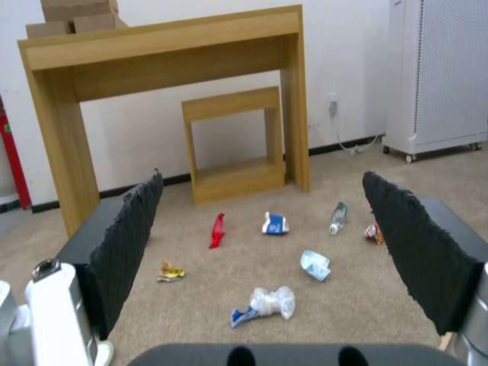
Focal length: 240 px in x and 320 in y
> Depth reading at the bottle near (337, 218)? I need it in centimetres. Number only.
105.1
> Measure the carton near (275, 223) for me, longest side. I need it in centimetres. Number only.
10.8
